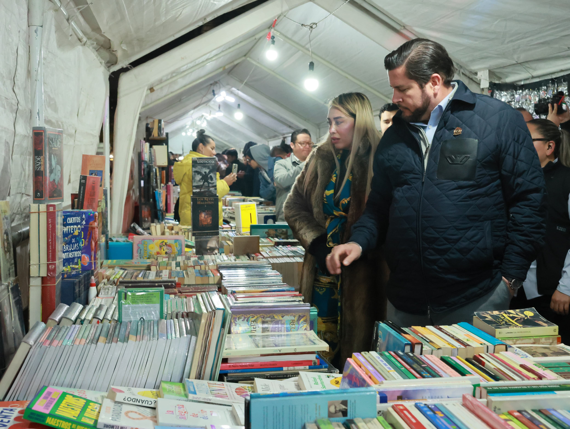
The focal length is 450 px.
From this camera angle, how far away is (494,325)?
130 cm

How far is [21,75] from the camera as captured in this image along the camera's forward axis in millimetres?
1964

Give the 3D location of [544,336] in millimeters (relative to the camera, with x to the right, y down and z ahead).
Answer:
(747, 352, 1296)

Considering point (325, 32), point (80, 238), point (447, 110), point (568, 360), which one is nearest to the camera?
point (568, 360)

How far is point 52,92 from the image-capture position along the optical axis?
7.75 feet

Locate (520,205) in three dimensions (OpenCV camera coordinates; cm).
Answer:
(82, -3, 157)

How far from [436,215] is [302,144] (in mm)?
2742

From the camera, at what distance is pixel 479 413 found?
0.84 metres

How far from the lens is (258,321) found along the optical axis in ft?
5.35

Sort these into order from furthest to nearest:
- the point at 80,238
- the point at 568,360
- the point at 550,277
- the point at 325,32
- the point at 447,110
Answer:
the point at 325,32 → the point at 550,277 → the point at 80,238 → the point at 447,110 → the point at 568,360

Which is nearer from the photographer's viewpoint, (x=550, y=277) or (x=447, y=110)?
(x=447, y=110)

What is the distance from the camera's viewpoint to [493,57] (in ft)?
13.5

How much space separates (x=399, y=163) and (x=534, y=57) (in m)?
2.94

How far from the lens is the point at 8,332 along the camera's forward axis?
150 centimetres

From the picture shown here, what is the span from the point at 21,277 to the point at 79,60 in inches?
60.2

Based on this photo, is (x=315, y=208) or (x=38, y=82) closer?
(x=38, y=82)

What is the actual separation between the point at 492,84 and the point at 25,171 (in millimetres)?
4170

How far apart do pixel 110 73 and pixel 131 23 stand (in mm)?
768

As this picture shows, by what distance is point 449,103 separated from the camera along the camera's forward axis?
165cm

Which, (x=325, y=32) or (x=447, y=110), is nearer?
(x=447, y=110)

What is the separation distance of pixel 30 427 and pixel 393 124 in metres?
1.59

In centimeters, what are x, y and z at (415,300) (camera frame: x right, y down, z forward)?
(50, 33, 171)

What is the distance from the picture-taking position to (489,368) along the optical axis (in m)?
1.08
